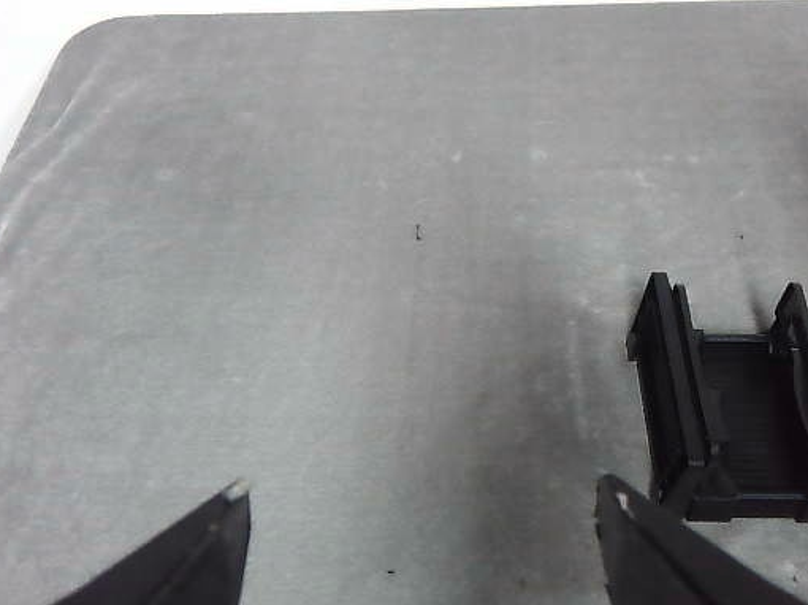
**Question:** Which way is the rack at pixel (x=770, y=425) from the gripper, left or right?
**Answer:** right

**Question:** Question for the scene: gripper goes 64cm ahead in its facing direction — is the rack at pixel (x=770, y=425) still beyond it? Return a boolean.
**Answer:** false

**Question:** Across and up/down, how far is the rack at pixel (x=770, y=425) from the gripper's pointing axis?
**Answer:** 20.6cm right; 13.6cm down

